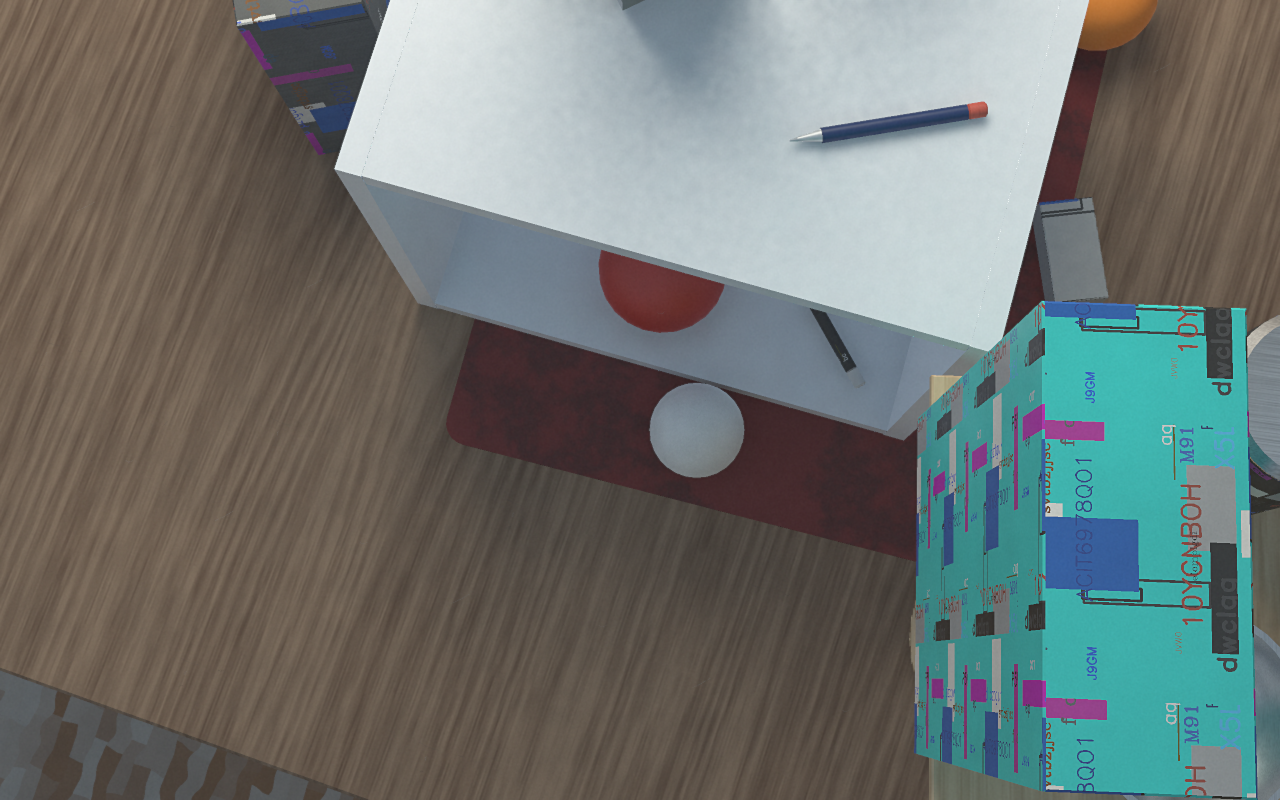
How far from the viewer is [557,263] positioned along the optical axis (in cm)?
103.7

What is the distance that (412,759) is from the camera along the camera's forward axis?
1.000 meters

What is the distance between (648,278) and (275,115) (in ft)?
0.949

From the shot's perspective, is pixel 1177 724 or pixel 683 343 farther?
pixel 683 343

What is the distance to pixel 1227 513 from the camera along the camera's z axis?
50.5cm

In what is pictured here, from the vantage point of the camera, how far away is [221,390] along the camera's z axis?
1038 millimetres

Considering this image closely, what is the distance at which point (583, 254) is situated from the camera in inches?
40.84

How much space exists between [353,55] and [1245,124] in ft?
1.886

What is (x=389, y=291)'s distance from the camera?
1.049 m

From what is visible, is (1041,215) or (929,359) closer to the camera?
(929,359)

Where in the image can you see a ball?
[696,430]

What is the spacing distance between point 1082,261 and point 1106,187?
0.066 meters

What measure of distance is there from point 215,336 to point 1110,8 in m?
0.599

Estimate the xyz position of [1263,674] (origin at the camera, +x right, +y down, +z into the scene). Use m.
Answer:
(0.277, 0.122, 0.725)

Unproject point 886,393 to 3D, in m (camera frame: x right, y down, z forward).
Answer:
(0.154, -0.004, 1.022)

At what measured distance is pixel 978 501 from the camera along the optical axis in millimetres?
606

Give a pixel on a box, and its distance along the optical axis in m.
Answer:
[1069,251], 1.025 m

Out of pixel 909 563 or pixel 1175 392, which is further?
pixel 909 563

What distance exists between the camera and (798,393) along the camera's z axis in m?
1.022
